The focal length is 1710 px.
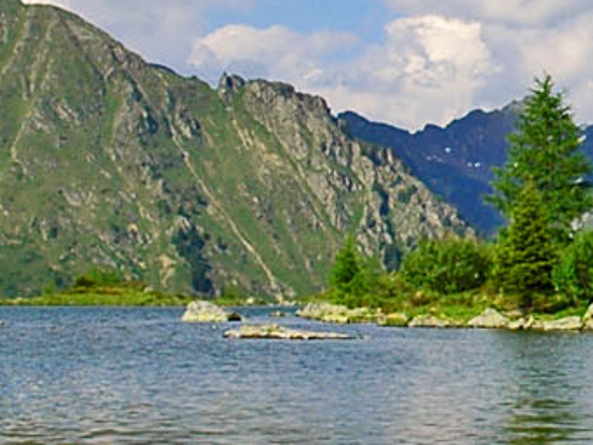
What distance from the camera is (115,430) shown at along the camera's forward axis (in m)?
43.0

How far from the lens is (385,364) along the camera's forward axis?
231 feet

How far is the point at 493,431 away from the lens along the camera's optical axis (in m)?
39.7

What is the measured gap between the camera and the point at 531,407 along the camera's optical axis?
4626 cm

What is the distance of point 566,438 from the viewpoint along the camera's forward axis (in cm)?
3755

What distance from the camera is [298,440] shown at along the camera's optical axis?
3885 cm

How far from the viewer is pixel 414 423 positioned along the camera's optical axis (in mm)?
42512

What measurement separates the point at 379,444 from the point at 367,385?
64.8 ft

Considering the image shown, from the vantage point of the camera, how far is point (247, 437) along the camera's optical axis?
3998 cm

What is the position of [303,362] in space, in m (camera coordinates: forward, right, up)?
(73.77, 0.52, -5.77)

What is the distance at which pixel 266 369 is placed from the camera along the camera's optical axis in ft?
226

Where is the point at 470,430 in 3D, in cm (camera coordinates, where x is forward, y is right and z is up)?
(4031, 398, -482)

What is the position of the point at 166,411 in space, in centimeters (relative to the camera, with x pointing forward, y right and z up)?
(4858, -314, -498)
